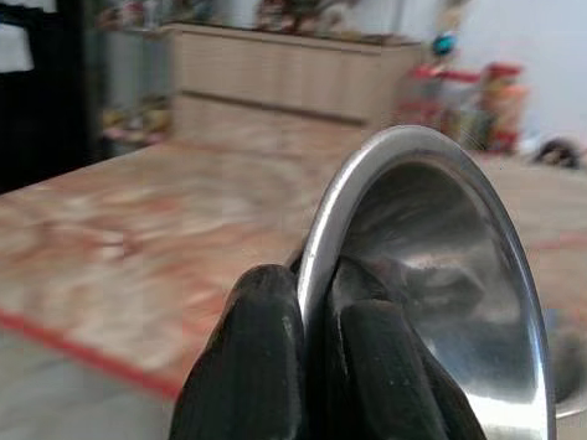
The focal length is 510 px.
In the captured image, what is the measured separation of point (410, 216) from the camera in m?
0.149

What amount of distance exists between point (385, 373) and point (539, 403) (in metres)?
0.130

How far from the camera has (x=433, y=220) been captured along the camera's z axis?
0.154 m

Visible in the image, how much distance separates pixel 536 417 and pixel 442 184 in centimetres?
8.4

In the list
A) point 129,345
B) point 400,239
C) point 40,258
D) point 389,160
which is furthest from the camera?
point 40,258

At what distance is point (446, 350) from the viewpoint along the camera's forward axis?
0.165 m

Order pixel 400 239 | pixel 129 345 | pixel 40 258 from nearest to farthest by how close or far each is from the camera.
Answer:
1. pixel 400 239
2. pixel 129 345
3. pixel 40 258

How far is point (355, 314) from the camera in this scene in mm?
73

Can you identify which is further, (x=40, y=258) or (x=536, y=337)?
(x=40, y=258)

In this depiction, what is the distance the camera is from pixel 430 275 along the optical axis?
162 millimetres

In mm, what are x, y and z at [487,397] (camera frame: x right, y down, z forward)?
(63, 58, 164)

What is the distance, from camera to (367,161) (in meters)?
0.104

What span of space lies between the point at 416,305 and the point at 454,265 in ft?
0.059

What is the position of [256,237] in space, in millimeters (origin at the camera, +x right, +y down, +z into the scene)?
(-40, 19, 526)

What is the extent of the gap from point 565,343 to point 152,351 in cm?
28.4

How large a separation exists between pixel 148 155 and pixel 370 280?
0.772 meters

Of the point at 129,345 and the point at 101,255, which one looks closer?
the point at 129,345

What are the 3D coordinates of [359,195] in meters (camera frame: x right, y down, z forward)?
(0.013, -0.005, 0.099)

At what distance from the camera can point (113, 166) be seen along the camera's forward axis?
2.479ft

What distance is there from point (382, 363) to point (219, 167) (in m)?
0.743

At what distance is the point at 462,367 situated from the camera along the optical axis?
6.51 inches

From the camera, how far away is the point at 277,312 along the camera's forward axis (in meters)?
0.071

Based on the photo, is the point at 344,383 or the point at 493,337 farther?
the point at 493,337
